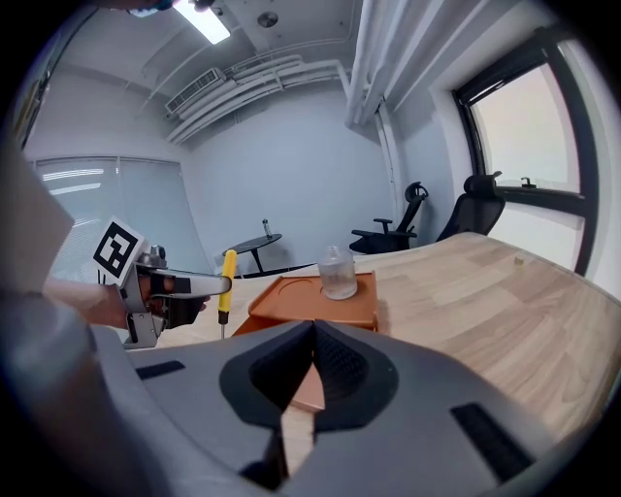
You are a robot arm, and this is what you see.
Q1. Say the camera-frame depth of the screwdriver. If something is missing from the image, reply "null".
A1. 0.20 m

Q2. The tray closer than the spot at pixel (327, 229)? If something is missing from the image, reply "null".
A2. Yep

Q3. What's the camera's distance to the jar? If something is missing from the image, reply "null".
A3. 0.24 m

